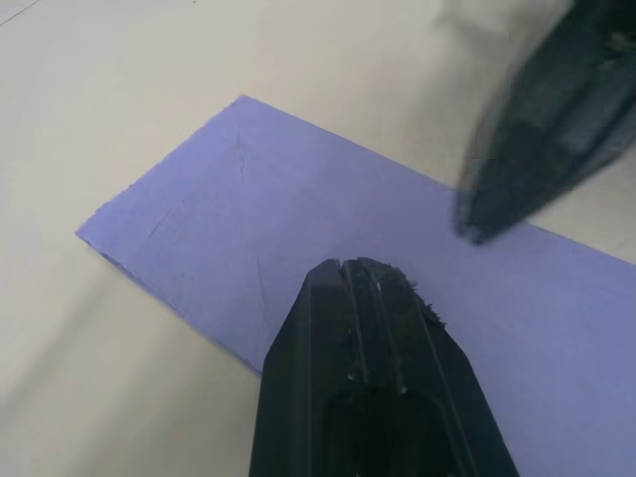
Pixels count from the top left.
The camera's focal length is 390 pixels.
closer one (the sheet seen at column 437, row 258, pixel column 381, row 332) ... pixel column 381, row 332
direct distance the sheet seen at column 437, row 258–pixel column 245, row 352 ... 5.3 centimetres
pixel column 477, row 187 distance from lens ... 9.6 centimetres
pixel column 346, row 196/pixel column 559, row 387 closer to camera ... pixel column 559, row 387
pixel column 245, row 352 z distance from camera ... 9.3 centimetres
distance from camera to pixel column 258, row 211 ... 11.3 centimetres
